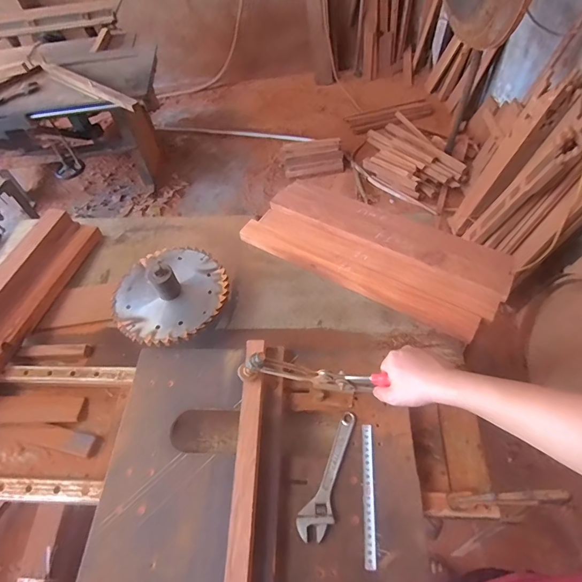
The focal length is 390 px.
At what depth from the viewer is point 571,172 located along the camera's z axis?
4.191 ft

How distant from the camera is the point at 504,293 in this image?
31.67 inches

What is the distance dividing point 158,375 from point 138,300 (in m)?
0.174

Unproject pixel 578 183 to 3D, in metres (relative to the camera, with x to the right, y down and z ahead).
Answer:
(0.968, -0.361, 1.312)

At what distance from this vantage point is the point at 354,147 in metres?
2.565

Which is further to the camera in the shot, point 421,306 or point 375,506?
point 421,306

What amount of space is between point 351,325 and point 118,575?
0.580 metres

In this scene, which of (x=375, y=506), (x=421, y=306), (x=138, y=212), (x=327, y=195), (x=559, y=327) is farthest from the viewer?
(x=138, y=212)

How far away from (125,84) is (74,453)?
4.877 ft

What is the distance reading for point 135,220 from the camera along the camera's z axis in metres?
1.065

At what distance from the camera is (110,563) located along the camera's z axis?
57.1 cm

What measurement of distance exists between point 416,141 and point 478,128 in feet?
1.543

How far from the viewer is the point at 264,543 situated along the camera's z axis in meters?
0.547

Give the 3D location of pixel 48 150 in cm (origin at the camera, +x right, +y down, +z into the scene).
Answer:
(-134.9, -78.1, 216.7)

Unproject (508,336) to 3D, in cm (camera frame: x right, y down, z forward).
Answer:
(93.3, 19.6, 167.2)

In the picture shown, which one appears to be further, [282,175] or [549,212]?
[282,175]

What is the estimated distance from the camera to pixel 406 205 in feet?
7.254

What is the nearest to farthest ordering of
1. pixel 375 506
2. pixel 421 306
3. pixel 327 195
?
pixel 375 506, pixel 421 306, pixel 327 195

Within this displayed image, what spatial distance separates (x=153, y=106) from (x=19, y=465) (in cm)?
192.9

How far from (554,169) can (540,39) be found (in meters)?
0.980

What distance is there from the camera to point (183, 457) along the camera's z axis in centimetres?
64.8

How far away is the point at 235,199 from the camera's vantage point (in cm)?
232.7

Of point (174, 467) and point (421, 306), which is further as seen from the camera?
point (421, 306)
